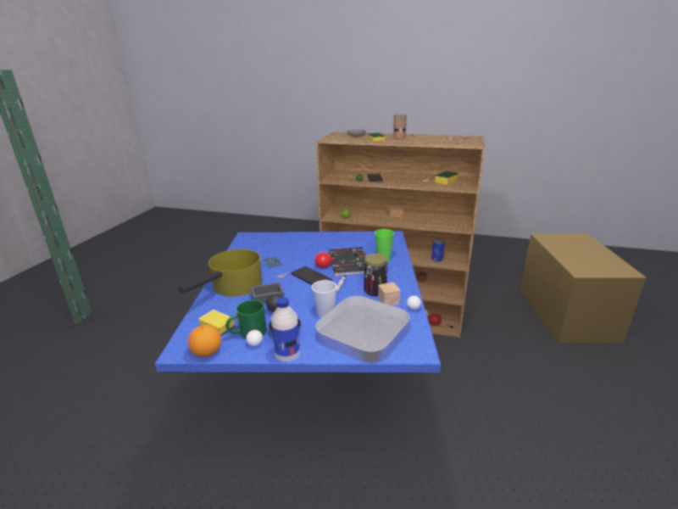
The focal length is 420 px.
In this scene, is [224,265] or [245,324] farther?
[224,265]

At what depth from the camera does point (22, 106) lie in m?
2.171

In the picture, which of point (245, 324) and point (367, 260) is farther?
point (367, 260)

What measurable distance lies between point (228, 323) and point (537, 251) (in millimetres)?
2151

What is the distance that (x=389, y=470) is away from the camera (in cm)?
165.8

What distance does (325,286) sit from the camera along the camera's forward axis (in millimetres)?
1256

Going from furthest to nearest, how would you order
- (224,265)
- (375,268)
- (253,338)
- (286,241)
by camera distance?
(286,241), (224,265), (375,268), (253,338)

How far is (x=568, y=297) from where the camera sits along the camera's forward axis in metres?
2.241

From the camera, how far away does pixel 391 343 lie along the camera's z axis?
108.5 cm

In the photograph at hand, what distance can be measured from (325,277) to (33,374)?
1837 millimetres

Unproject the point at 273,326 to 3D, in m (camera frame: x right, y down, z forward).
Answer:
(-0.164, 0.178, 1.035)

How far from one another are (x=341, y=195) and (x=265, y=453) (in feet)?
4.881

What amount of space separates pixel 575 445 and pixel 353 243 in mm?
1260

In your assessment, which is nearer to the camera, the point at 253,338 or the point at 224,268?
the point at 253,338

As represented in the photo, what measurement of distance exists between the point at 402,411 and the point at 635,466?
930mm

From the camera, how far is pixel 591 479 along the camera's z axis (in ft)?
5.266

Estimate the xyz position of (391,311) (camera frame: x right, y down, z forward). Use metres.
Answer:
(0.157, 0.170, 1.231)

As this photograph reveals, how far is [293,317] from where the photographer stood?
1032 millimetres

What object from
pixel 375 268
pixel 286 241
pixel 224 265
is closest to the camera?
pixel 375 268

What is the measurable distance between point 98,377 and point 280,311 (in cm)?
167.8

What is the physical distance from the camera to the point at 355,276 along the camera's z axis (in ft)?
4.818

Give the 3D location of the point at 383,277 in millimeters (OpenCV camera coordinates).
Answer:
(141, 74, 1315)

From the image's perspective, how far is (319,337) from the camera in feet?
3.673
